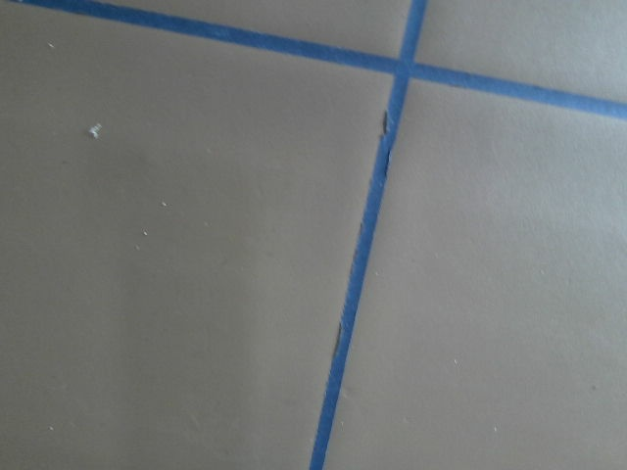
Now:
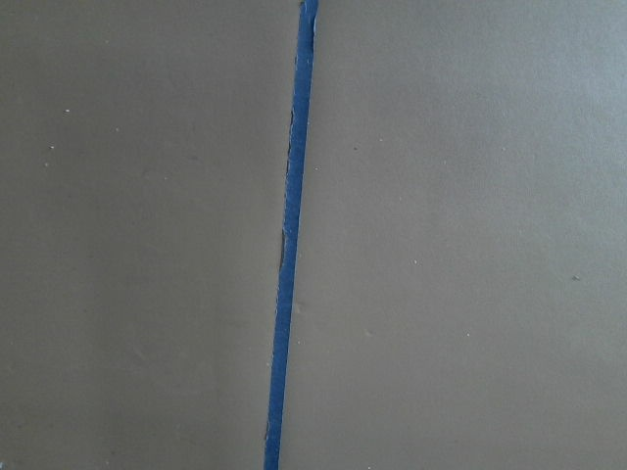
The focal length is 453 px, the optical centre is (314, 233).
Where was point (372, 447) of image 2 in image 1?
out of view
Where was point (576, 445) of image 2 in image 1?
out of view
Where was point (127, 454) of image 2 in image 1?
out of view
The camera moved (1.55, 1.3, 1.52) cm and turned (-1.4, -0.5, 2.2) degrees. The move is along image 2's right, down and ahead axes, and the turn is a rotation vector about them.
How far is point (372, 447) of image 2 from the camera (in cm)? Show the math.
In image 1: out of view, so can't triangulate
Estimated depth ≈ 31.6 cm
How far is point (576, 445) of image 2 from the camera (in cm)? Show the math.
In image 1: out of view, so can't triangulate
Estimated depth ≈ 31.5 cm
